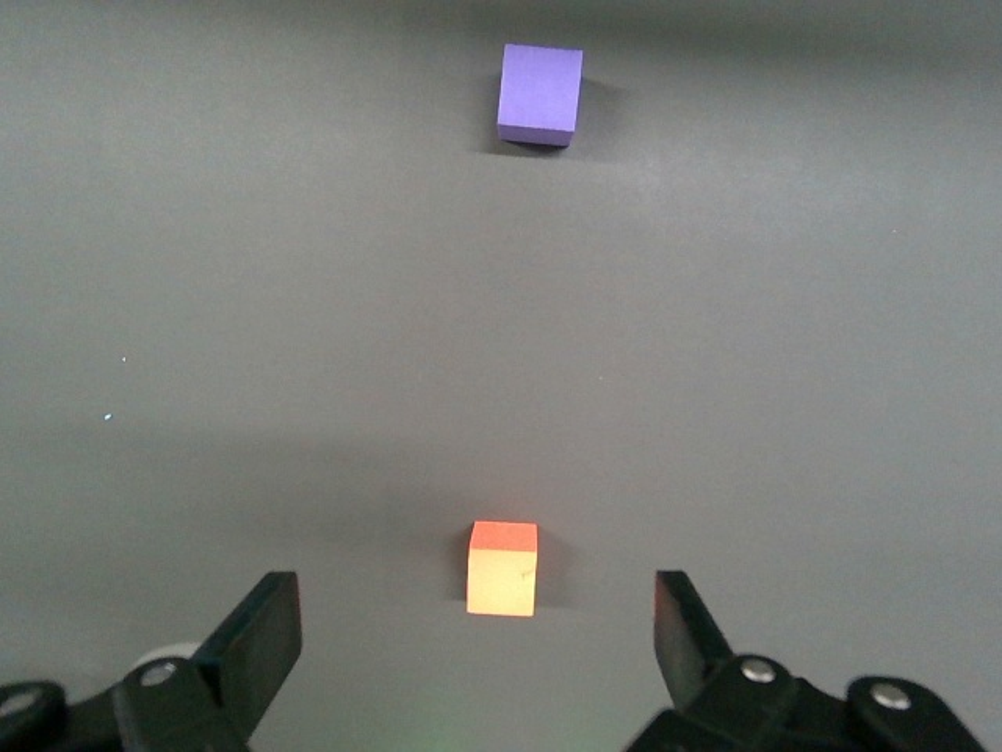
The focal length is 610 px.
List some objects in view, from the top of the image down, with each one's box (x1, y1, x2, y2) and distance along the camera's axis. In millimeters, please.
1. purple cube: [498, 44, 582, 147], 466 mm
2. orange and yellow cube: [467, 522, 539, 617], 532 mm

